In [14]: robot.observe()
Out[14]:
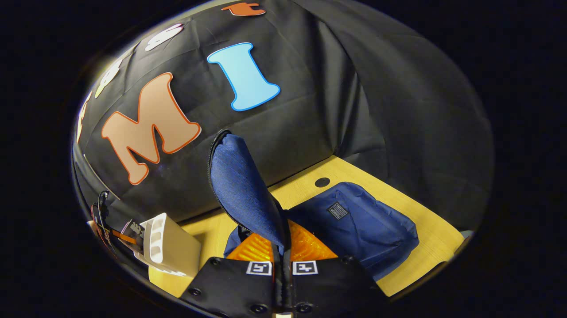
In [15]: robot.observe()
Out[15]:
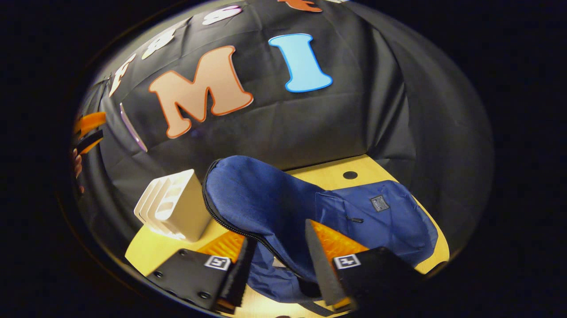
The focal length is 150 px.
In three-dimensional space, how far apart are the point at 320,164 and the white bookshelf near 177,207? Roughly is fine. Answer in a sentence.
The straight-line distance between the point at 320,164 and the white bookshelf near 177,207 is 22in.

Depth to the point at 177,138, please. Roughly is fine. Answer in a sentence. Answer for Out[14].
The z-distance from the camera to the point at 177,138 is 13in.

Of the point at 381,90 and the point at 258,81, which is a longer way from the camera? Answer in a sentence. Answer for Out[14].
Depth comparison of the point at 381,90 and the point at 258,81: the farther is the point at 381,90.

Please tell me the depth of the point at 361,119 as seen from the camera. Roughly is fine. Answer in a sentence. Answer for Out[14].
The point at 361,119 is at a depth of 21in.

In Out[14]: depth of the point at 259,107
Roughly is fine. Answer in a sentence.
The point at 259,107 lies at roughly 15in from the camera.

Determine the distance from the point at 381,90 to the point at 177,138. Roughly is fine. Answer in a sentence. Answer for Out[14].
The 3D distance between the point at 381,90 and the point at 177,138 comes to 29in.

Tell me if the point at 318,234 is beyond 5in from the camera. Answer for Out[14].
Yes.

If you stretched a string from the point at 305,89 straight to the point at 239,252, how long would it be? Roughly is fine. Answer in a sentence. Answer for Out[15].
Going straight from the point at 305,89 to the point at 239,252 covers 18in.

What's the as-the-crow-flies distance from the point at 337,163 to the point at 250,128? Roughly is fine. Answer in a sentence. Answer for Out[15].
The Euclidean distance from the point at 337,163 to the point at 250,128 measures 15in.

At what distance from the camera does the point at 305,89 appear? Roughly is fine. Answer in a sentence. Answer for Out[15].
The point at 305,89 lies at roughly 15in from the camera.

